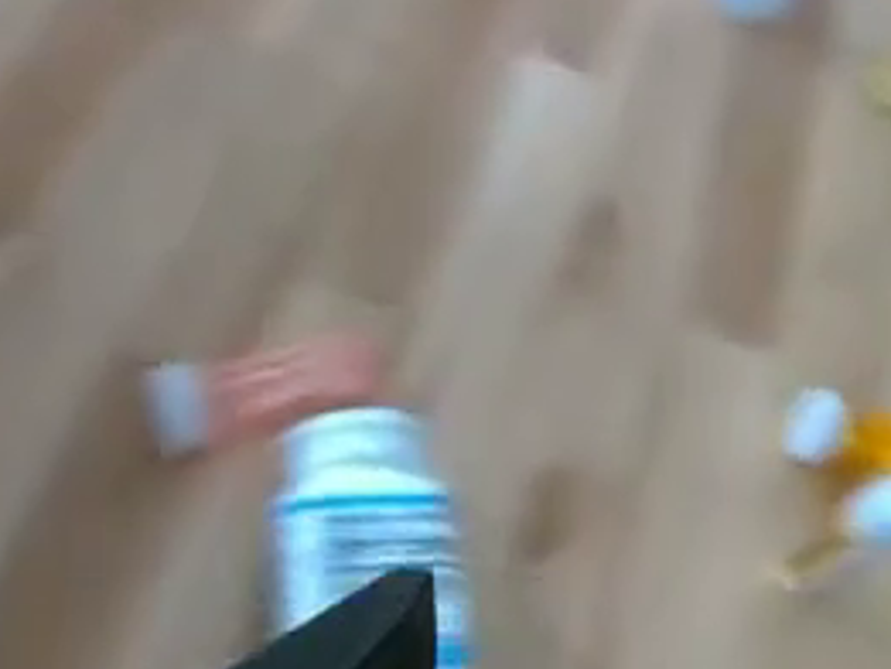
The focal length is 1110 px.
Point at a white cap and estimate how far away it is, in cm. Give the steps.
Pixel: (175, 397)
Edge pixels: (168, 362), (186, 453)
Size in the image = √((186 - 168)² + (453 - 362)²) = 93 px
Real size ≈ 2.9 cm
Distance = focal length · real size / size in the image = 1110 · 2.9 / 93 = 34.6 cm
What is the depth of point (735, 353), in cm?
43.1
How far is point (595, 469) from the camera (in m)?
0.390
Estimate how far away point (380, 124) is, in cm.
42.6
